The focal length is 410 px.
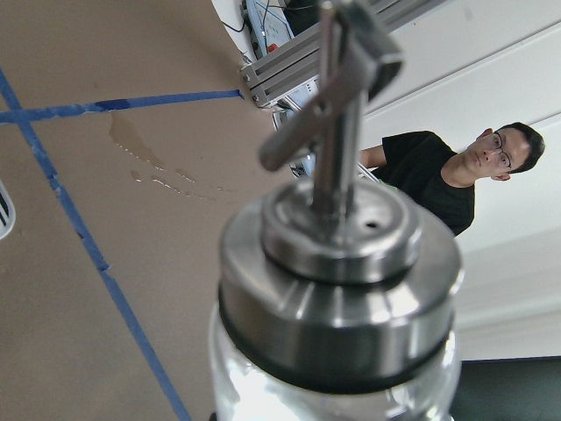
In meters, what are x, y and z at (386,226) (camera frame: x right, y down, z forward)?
(0.040, 0.007, 0.157)

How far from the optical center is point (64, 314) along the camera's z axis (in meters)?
0.275

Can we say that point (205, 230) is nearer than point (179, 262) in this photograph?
No

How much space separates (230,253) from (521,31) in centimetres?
246.6

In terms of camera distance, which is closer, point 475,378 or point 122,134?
point 122,134

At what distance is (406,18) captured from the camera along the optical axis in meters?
0.510

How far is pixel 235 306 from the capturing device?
0.522ft

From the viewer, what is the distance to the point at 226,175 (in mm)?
502

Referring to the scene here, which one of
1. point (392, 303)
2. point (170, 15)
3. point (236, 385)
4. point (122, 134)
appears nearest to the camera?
point (392, 303)

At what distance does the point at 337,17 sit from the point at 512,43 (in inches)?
95.75

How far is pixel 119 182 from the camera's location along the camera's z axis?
355mm

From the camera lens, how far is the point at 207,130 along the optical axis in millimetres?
500

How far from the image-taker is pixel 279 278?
153mm

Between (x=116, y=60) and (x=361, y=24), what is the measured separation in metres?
0.343

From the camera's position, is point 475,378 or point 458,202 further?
point 458,202

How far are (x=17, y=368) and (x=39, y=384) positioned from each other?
16 millimetres

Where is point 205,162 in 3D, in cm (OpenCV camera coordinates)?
(-8.9, -5.4, 47.3)

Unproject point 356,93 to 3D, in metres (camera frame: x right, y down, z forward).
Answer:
(0.025, -0.039, 0.138)

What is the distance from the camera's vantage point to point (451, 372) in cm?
25.5

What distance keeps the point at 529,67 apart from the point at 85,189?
7.909 feet

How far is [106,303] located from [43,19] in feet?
0.812

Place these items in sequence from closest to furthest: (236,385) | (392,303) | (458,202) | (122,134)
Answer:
(392,303)
(236,385)
(122,134)
(458,202)

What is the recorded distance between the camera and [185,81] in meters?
0.496
